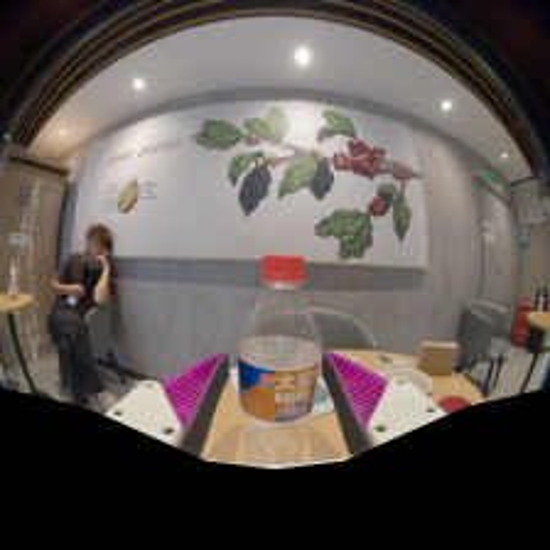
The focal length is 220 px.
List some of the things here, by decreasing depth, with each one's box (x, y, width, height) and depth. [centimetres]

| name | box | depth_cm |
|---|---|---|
| gray chair | [309, 307, 67, 44] | 110.1 |
| gray chair | [83, 302, 45, 83] | 99.0 |
| white paper sheet | [228, 368, 106, 49] | 33.1 |
| round wooden table | [201, 349, 283, 115] | 22.6 |
| white bowl | [381, 368, 51, 27] | 22.2 |
| dark red round object | [263, 255, 41, 27] | 14.5 |
| clear plastic bottle | [238, 255, 84, 209] | 13.3 |

